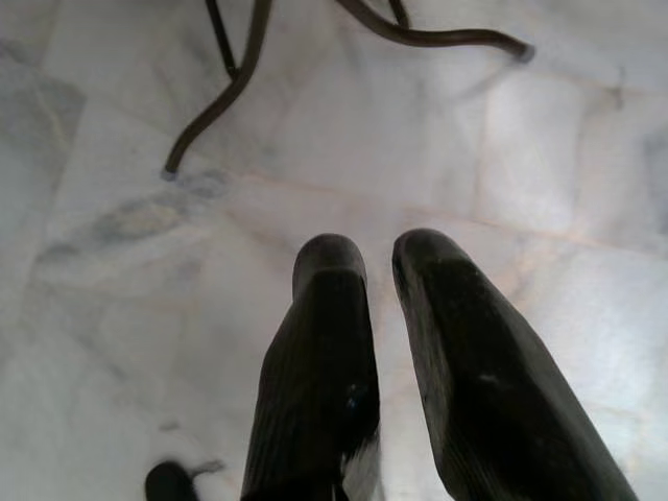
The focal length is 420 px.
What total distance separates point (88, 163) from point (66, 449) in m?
0.51

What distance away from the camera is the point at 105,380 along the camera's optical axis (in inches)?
27.52

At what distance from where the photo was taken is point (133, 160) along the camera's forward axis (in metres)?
0.79

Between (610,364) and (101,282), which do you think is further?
(101,282)

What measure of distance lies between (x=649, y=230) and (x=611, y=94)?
227mm

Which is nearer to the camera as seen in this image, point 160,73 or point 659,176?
point 659,176

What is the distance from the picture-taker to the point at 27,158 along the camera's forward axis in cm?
83.6

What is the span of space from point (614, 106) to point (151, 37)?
33.48 inches

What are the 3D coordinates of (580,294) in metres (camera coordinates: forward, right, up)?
(0.618, 0.367, -0.069)

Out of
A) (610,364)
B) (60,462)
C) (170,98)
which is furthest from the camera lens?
(170,98)

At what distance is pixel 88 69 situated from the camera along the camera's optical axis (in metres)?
0.84

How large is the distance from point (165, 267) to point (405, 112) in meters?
0.48

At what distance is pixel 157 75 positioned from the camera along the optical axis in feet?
2.68

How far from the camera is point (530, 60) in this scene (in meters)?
0.69

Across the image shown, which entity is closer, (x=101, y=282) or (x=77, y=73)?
(x=101, y=282)

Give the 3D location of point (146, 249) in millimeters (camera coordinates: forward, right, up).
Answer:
(727, -324, -3)

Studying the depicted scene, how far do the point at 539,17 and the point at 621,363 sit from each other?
0.58m

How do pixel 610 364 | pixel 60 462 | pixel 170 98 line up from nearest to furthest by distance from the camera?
pixel 610 364 < pixel 60 462 < pixel 170 98

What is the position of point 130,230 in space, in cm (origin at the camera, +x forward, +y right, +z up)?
(74.7, -36.1, 3.3)

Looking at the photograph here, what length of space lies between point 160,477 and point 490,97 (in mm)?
801

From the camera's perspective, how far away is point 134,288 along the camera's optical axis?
71.9 cm

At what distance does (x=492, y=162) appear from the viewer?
66.2 cm

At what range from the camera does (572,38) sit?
0.70 m
